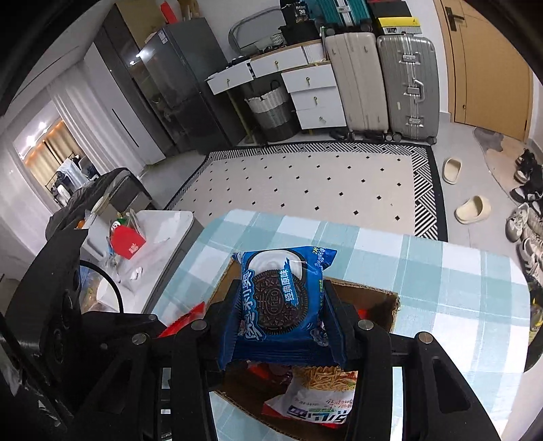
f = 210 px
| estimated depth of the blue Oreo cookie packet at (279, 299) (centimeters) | 10.5 |
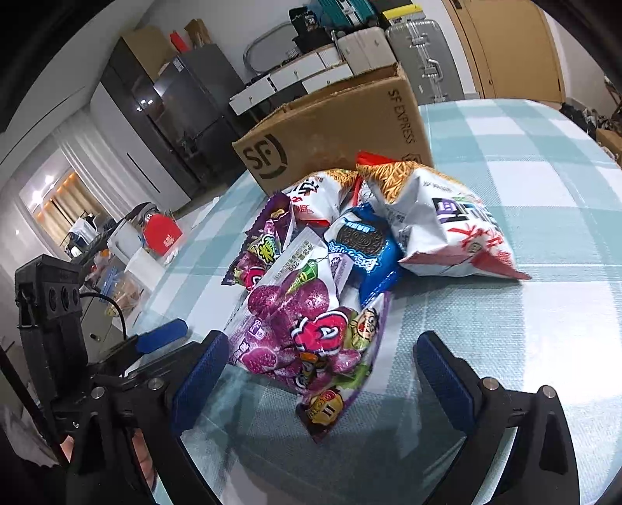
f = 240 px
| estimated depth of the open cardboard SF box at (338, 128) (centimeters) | 20.0 |
